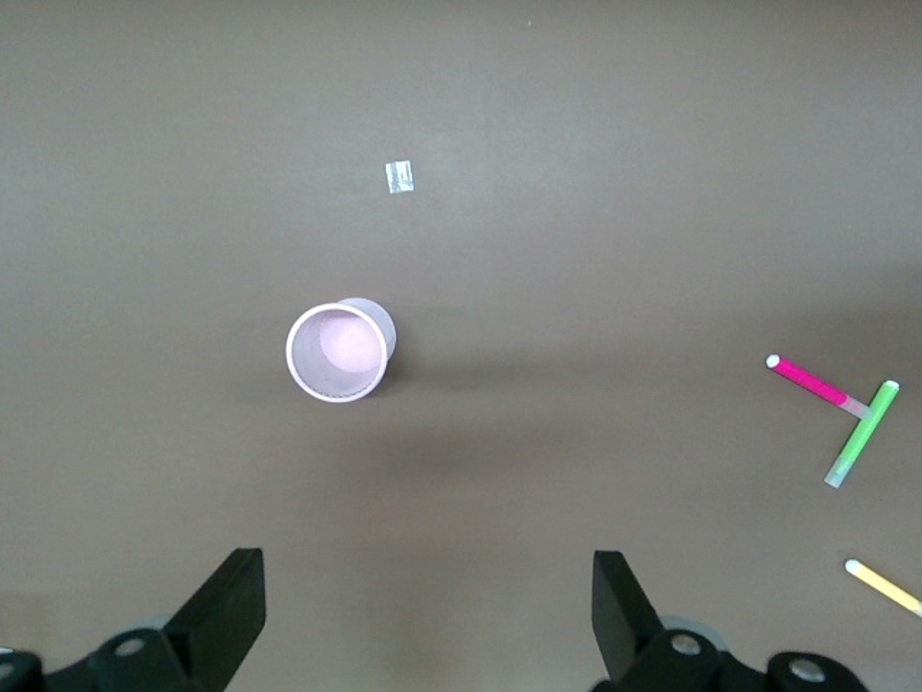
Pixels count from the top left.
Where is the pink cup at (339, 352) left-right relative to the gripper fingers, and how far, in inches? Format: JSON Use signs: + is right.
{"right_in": -4.8}
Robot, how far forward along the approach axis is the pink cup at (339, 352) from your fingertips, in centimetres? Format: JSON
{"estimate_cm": 42.6}
